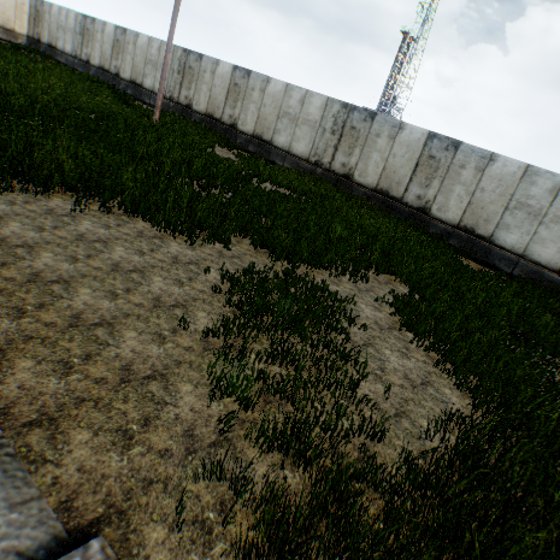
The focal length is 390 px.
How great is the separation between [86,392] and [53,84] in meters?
16.9

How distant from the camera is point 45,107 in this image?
40.2 ft

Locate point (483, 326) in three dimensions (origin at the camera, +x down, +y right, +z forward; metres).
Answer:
(0.97, 4.24, 7.68)

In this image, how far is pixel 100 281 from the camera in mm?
5325

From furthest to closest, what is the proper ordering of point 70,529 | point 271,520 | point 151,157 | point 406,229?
1. point 406,229
2. point 151,157
3. point 271,520
4. point 70,529

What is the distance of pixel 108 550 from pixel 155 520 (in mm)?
429

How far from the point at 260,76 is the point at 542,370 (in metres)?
17.5

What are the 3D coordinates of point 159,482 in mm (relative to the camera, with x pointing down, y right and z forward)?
(1526, -894, 3110)

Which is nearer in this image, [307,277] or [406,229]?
[307,277]

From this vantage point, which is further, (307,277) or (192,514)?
(307,277)

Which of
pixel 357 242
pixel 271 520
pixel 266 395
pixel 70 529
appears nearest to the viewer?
pixel 70 529

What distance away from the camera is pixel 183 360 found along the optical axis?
14.4 feet

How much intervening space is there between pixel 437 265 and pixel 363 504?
7797mm

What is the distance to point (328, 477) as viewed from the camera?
135 inches

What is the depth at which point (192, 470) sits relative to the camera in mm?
3268

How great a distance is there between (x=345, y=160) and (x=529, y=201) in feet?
24.2

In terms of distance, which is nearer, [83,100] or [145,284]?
[145,284]

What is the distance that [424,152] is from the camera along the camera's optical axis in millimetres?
14139

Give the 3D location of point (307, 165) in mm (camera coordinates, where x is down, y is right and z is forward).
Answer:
(-5295, 1331, 17461)

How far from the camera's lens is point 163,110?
22.0m

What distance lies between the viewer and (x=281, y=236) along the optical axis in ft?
27.3

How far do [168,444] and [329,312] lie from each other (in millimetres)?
3638

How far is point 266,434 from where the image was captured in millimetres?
3558
